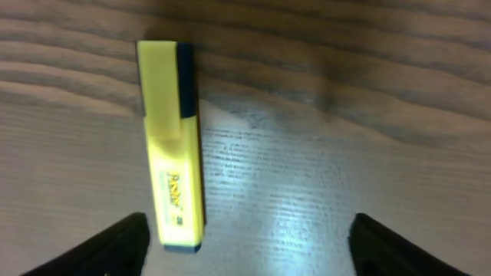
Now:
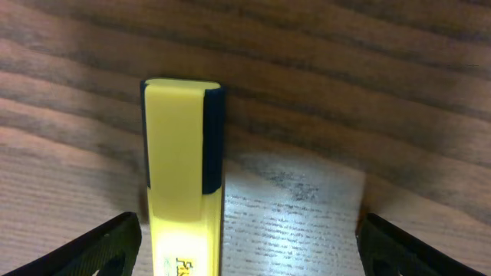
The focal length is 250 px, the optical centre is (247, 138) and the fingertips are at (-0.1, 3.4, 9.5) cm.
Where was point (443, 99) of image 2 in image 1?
[353, 45]
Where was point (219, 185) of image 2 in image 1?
[194, 114]
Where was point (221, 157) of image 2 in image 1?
[194, 95]
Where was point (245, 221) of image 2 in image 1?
[218, 149]
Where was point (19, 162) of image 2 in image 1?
[54, 113]
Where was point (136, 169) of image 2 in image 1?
[137, 112]
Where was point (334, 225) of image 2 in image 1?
[283, 147]
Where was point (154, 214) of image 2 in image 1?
[149, 135]
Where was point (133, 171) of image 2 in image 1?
[135, 113]
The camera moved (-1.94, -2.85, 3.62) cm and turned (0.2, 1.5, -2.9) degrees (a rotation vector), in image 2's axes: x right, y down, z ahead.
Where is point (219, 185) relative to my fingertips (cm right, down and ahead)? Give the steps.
In image 1: (194, 114)
Lens distortion: small
Without the rotation = (194, 114) rotated by (-0.2, -1.5, 2.9) degrees = (188, 112)
Disparity in y = 112 - 185 = -73 px
Pixels from centre = 112 - 138 = -26 px
Depth = (focal length * move down - pixels from centre * move ahead) / disparity = (250 * (-2.85) - (-26) * 3.62) / (-73) = (-712.5 - (-94.12)) / (-73) = -618.38 / (-73) = 8.5 cm
Right of the camera = (x - centre x) * depth / focal length = (219 - 247) * 8.5 / 250 = -1.0 cm
Down from the camera = (y - centre y) * depth / focal length = (185 - 138) * 8.5 / 250 = 1.6 cm
From the fingertips = (right, down, depth) - fingertips = (-1.0, 1.6, 8.5) - (-0.1, 3.4, 9.5) = (-0.9, -1.8, -1.0) cm
Between the fingers? no
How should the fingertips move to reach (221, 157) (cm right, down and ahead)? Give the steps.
In image 1: (194, 95)
Lens distortion: small
Without the rotation = (194, 95) rotated by (-0.2, -1.5, 2.9) degrees = (189, 93)
Disparity in y = 93 - 157 = -64 px
Pixels from centre = 93 - 138 = -45 px
Depth = (focal length * move down - pixels from centre * move ahead) / disparity = (250 * (-2.85) - (-45) * 3.62) / (-64) = (-712.5 - (-162.9)) / (-64) = -549.6 / (-64) = 8.6 cm
Right of the camera = (x - centre x) * depth / focal length = (221 - 247) * 8.6 / 250 = -0.9 cm
Down from the camera = (y - centre y) * depth / focal length = (157 - 138) * 8.6 / 250 = 0.7 cm
From the fingertips = (right, down, depth) - fingertips = (-0.9, 0.7, 8.6) - (-0.1, 3.4, 9.5) = (-0.8, -2.7, -0.9) cm
Between the fingers? no
